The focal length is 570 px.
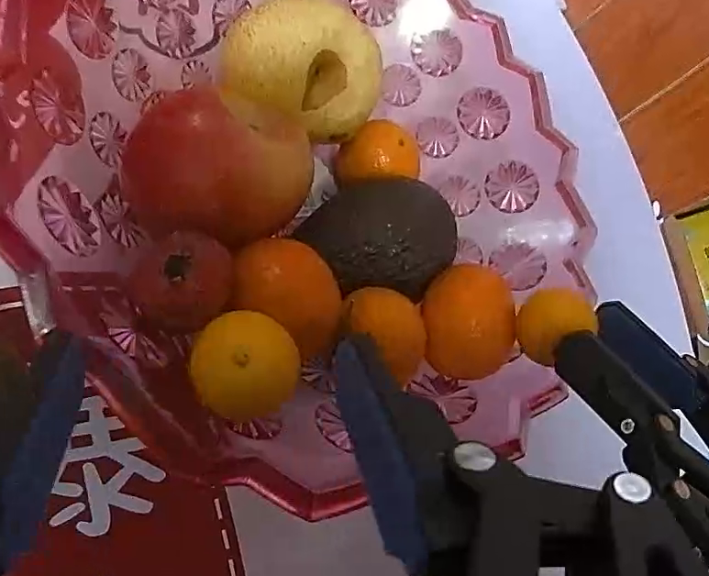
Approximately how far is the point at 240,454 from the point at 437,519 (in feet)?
0.297

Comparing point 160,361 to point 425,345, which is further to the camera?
point 425,345

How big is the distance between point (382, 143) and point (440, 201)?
4.3 cm

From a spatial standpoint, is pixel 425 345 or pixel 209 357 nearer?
pixel 209 357

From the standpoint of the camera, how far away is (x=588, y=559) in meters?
0.073

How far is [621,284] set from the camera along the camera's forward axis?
0.404 metres

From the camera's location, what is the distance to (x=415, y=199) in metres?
0.224

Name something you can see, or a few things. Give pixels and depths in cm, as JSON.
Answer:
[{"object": "avocado", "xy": [381, 238], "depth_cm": 21.4}, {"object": "red apple", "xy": [216, 170], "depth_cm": 17.7}, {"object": "dark red fruit", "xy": [183, 284], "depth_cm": 16.4}, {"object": "yellow pear", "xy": [303, 64], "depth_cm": 21.2}]

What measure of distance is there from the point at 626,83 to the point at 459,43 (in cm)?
162.5

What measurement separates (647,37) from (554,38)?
4.502ft

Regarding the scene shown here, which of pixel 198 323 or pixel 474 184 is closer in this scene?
pixel 198 323

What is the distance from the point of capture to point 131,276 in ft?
0.552

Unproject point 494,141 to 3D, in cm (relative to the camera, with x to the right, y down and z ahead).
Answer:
(7.8, -7.4, 28.9)

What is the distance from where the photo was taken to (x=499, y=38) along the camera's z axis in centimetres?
28.3

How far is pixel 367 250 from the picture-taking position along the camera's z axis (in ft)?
0.695

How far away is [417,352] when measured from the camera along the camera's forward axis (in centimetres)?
20.0

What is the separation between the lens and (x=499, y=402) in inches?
8.59

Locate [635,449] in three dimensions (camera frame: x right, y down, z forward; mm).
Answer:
(97, 56, 168)
